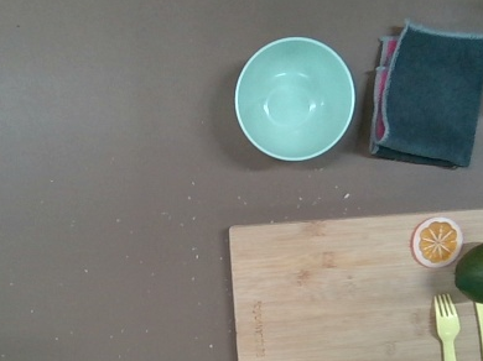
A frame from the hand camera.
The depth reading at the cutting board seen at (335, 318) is 55.5 cm.
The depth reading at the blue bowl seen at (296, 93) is 51.3 cm.
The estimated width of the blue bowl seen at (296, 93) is 11.9 cm.
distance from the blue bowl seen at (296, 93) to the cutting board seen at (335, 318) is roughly 25.6 cm
